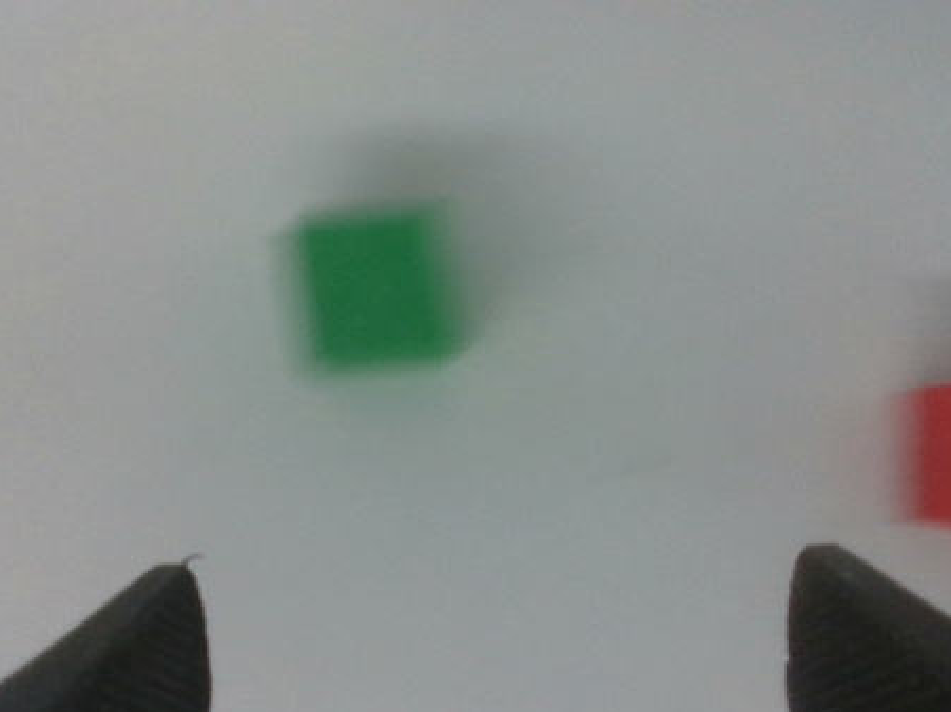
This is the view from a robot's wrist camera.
Input: How far the fingers are from the green cube seen at <372, 266>, in metres?
Output: roughly 0.202 m
